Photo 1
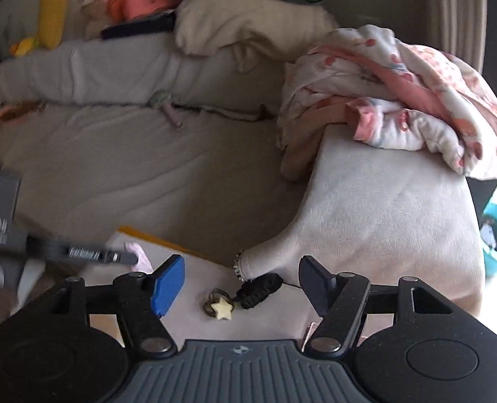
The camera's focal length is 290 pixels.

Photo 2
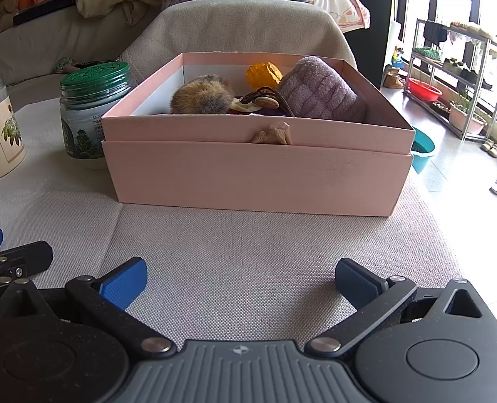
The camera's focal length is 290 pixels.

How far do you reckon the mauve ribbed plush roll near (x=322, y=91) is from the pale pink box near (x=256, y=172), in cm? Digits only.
10.3
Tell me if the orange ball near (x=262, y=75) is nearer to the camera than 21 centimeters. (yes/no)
no
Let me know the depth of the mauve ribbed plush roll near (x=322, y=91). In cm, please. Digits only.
21.9
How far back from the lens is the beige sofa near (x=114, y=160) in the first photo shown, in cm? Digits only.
72.4
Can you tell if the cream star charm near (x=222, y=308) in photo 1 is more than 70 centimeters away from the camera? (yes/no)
no
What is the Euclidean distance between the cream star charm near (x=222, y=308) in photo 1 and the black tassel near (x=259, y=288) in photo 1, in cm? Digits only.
5.5
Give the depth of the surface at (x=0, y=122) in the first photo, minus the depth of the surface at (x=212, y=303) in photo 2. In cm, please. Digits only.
83.9
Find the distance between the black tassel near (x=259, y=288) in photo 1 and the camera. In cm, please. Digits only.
35.4
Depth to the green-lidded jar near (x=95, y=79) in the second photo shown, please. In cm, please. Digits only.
18.8
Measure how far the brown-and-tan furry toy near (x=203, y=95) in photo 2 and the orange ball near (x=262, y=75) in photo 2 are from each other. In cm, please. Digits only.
14.0
